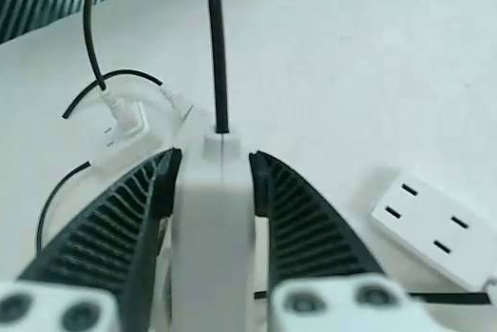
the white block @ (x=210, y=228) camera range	4.5 inches
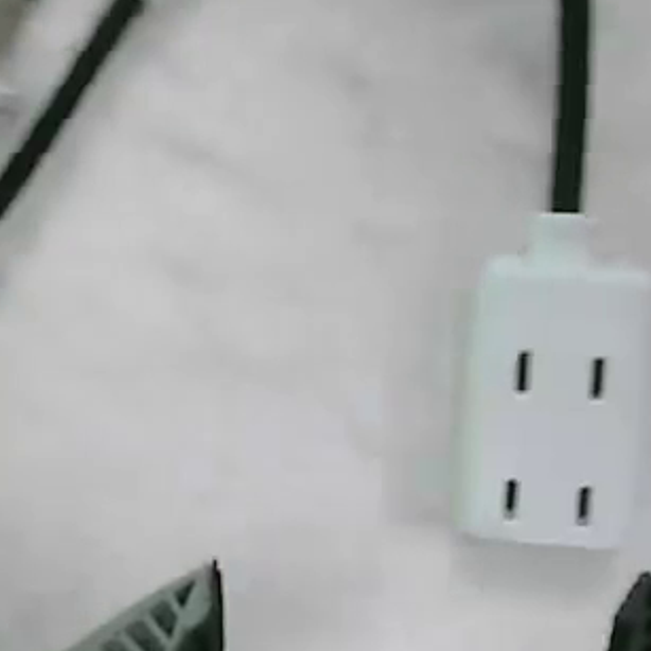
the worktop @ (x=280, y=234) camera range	7.2 inches
